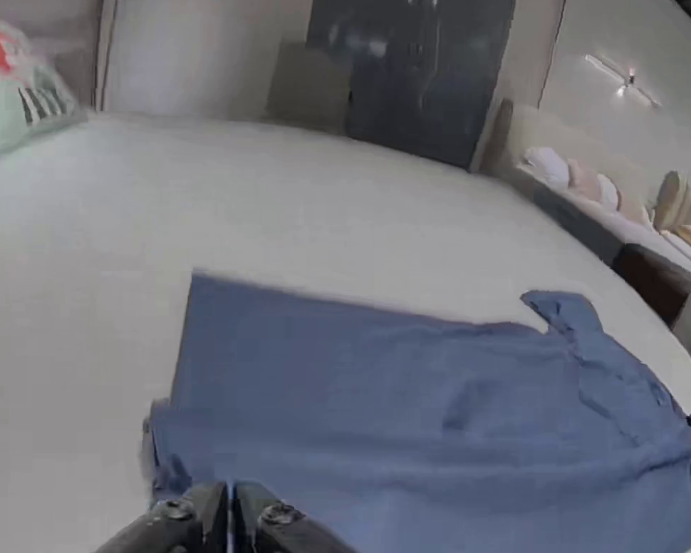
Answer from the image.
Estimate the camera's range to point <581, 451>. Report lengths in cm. approx. 32.7 centimetres
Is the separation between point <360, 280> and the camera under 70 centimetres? yes
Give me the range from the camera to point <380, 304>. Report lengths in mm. approx. 438 millimetres
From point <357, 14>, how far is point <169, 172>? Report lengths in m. approx. 2.415 metres
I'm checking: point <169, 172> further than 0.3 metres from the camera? yes
